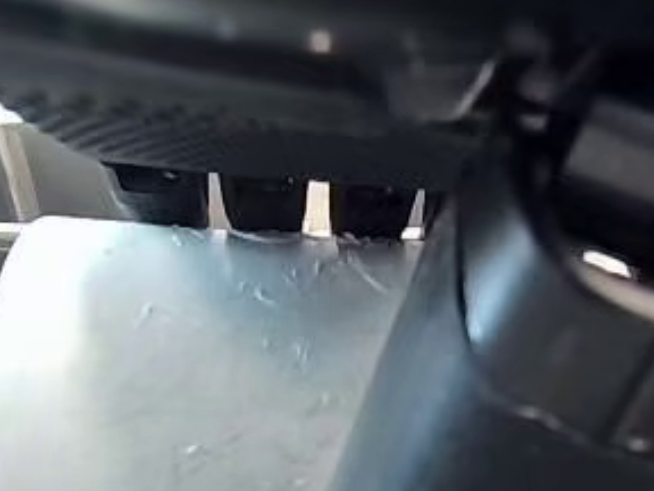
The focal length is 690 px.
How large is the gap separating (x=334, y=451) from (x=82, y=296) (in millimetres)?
47

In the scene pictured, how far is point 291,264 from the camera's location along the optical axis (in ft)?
0.377

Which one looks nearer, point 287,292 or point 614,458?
point 614,458

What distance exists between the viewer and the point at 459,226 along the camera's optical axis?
0.053m

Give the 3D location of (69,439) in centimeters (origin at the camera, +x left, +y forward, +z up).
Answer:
(4.0, 10.6, -3.0)

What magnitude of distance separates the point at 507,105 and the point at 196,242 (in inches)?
2.93

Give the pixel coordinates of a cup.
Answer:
(171, 455)

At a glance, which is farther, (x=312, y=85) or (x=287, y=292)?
(x=287, y=292)

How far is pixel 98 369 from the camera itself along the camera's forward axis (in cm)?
10.8

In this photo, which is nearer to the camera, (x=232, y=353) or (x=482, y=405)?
(x=482, y=405)

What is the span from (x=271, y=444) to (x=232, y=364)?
0.045 feet

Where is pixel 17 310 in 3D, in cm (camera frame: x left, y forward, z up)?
(4.9, 11.4, -1.1)

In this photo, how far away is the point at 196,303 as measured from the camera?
111 millimetres

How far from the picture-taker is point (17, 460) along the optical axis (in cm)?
10.7

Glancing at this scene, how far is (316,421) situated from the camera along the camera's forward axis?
102 millimetres

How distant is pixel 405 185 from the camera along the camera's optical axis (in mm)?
79

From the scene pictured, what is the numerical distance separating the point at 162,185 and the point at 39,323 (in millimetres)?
29

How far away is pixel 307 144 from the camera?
2.81 inches
